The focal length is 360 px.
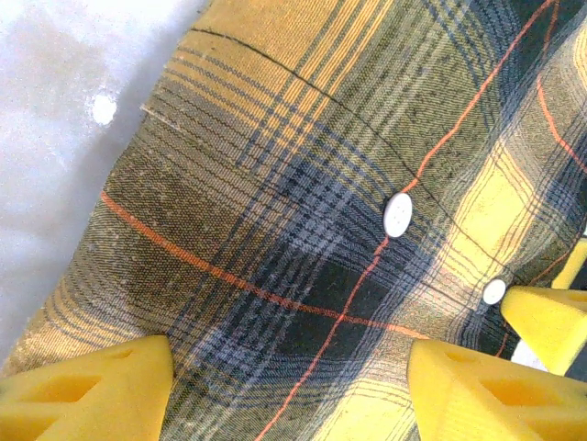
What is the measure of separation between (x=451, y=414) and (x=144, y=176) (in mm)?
84

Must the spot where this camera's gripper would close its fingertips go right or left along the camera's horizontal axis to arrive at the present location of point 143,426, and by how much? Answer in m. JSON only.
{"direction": "left", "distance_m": 0.032}

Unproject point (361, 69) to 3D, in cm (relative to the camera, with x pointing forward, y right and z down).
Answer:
(9.2, 1.9, -3.9)

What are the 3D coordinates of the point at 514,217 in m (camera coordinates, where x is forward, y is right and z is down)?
(0.151, 0.096, -0.003)

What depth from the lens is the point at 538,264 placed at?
17.1 centimetres

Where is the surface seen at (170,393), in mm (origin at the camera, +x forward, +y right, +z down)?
(94, -31, 44)

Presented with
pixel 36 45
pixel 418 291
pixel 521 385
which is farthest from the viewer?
pixel 418 291

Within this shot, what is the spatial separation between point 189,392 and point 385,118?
91 millimetres

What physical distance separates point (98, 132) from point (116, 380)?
0.07m

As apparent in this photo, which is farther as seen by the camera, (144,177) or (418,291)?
(418,291)

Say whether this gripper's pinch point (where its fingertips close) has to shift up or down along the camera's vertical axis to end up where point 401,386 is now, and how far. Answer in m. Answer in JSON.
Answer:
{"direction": "down", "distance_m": 0.032}

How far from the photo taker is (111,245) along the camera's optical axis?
0.09 metres

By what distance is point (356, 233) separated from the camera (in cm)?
10.6

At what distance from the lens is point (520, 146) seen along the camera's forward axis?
140mm

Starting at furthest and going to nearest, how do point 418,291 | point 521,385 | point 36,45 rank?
point 418,291, point 36,45, point 521,385

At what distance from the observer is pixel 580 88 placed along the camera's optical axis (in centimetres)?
14.7

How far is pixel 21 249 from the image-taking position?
10.4 cm

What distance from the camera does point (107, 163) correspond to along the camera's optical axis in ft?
0.36

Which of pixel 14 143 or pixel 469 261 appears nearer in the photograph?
pixel 14 143

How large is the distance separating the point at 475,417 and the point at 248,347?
0.06 m

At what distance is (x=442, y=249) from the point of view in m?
0.13

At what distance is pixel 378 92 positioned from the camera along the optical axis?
0.10 metres

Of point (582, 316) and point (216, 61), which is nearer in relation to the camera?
point (216, 61)

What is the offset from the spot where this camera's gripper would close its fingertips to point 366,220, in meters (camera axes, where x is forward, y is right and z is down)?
(0.013, 0.022, -0.035)

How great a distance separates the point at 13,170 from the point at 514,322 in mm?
203

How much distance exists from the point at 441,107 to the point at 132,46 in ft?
0.31

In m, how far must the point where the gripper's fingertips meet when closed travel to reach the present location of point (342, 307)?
0.03
